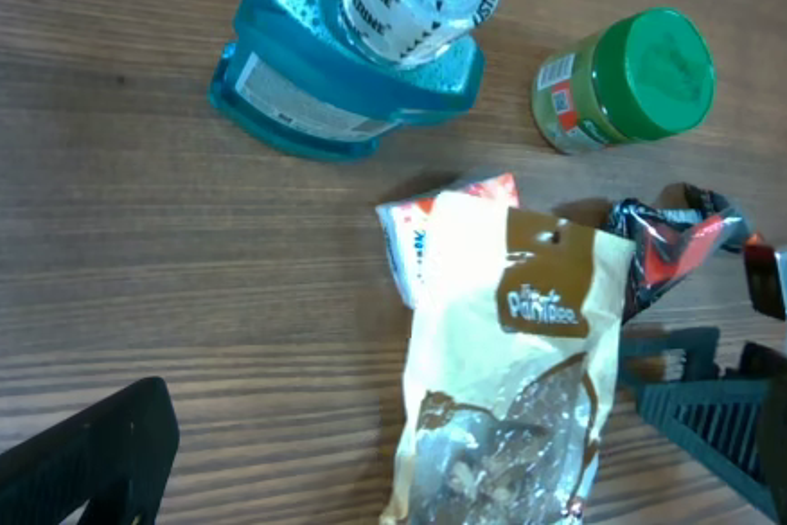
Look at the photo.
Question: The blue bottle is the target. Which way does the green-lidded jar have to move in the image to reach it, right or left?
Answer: left

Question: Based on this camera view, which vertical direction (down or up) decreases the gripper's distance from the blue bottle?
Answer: up

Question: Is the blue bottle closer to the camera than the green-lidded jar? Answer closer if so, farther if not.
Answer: closer

